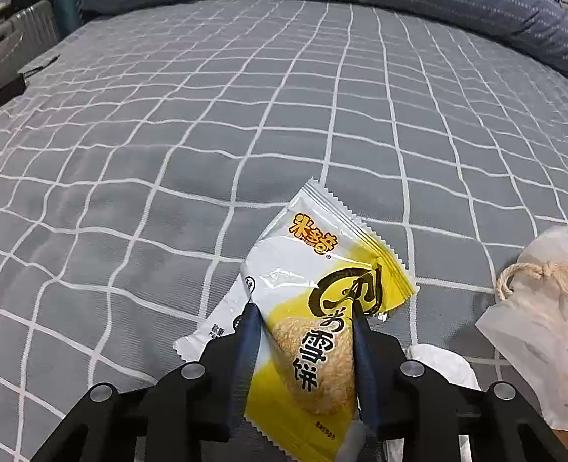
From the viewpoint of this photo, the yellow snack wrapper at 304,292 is 4.8 inches away.
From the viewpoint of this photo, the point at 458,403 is 2.5 inches away.
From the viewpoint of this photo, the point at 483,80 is 13.0 inches away.
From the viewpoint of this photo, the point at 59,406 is 3.8 inches away.
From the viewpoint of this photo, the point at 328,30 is 15.8 inches away.
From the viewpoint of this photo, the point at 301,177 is 7.1 inches away.
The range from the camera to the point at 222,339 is 3.7 inches.
